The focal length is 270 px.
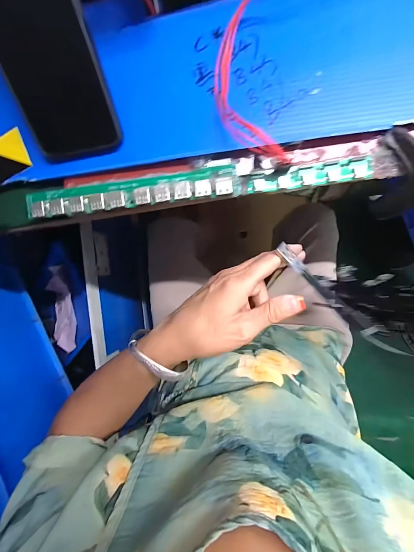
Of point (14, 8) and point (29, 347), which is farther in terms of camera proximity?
point (29, 347)

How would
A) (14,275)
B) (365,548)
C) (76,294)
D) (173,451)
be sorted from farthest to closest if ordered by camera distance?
(76,294) > (14,275) > (173,451) > (365,548)

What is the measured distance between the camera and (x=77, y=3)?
187 millimetres

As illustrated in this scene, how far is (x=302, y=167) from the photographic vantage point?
0.22 meters

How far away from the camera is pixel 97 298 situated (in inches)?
21.18

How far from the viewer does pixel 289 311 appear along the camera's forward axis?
0.707 ft

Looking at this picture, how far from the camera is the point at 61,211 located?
25.1 centimetres

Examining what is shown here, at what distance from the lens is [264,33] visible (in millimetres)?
219

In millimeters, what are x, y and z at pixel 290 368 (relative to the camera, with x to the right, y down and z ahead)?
(118, 131, 384)

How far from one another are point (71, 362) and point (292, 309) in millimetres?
566

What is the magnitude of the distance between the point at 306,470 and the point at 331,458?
0.02 m

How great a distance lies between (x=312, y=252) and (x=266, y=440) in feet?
1.26

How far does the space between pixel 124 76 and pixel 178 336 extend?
245 mm

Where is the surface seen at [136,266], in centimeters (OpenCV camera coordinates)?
(-19.3, -2.6, 74.6)

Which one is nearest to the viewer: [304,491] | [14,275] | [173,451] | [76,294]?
[304,491]

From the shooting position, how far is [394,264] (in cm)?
81.1

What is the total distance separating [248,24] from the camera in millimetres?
220

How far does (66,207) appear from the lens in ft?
0.82

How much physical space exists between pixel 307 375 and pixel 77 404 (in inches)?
11.37

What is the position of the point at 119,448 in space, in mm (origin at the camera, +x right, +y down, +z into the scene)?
(-77, 152, 240)

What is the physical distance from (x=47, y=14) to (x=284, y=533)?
43.9 centimetres

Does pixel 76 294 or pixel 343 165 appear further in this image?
pixel 76 294

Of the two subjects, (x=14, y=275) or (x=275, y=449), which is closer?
(x=275, y=449)
